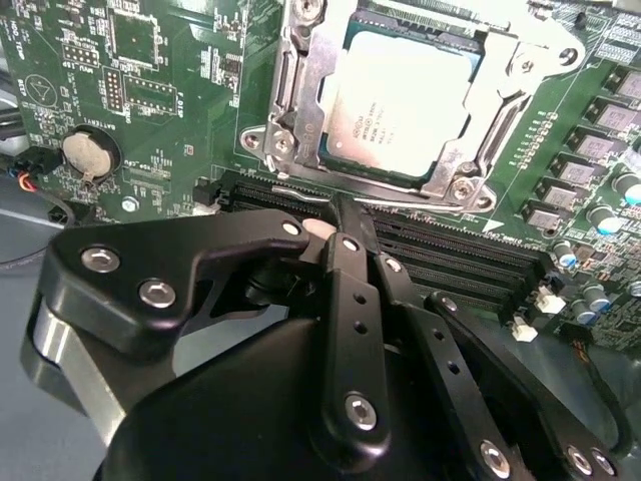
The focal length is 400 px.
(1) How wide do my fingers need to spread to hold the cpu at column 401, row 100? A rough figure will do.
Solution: 4 cm
